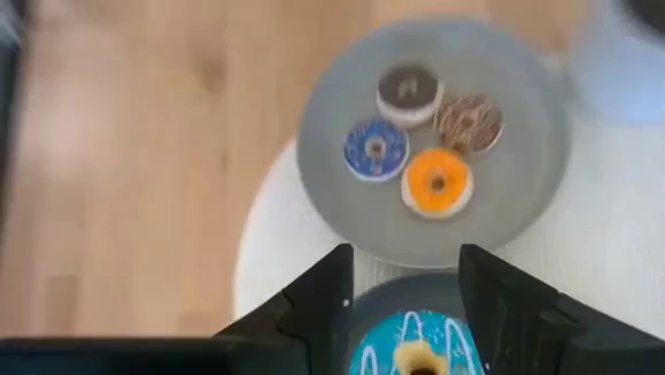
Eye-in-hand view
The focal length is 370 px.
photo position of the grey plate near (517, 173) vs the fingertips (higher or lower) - Higher.
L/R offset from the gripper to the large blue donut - 1.9 cm to the right.
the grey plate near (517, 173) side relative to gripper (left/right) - Right.
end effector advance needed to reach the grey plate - 15.7 cm.
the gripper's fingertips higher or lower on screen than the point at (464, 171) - Lower.
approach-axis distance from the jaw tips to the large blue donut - 6.5 cm.
